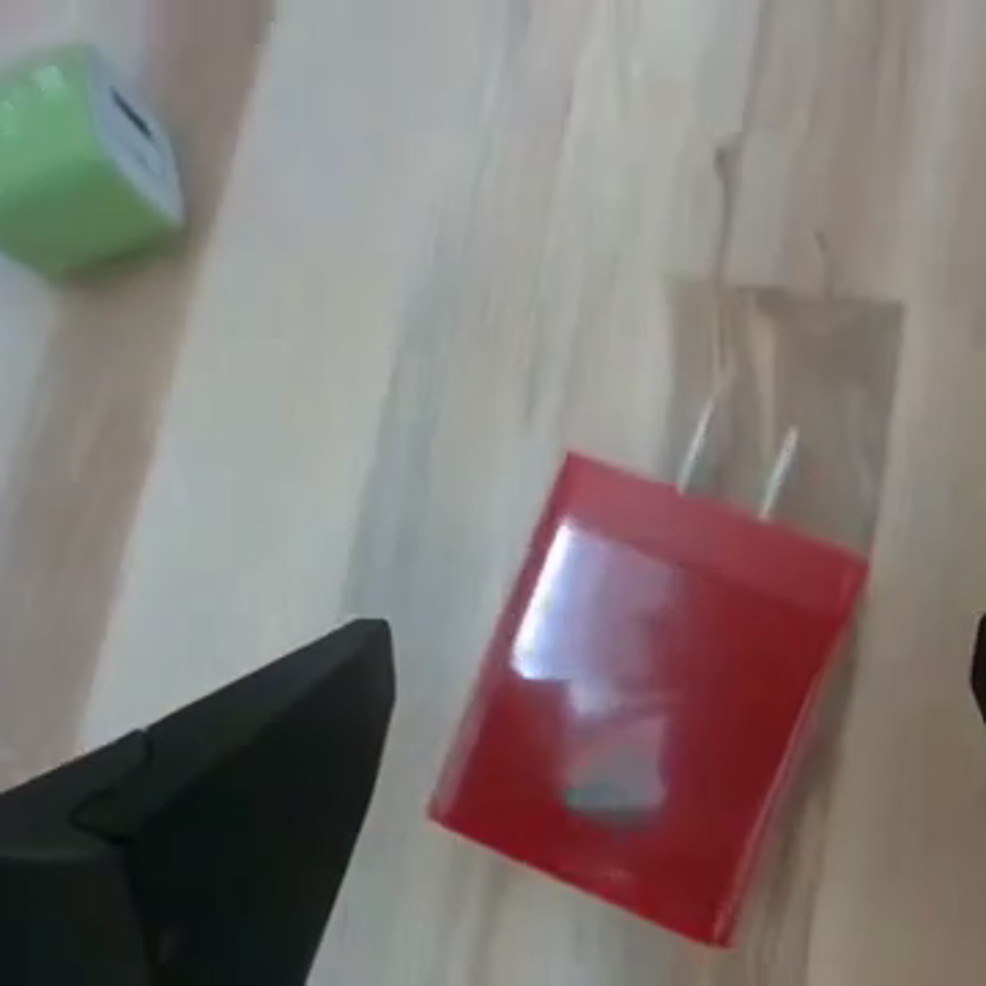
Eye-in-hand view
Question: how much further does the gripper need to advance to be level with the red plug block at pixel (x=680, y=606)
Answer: Estimated 14 millimeters.

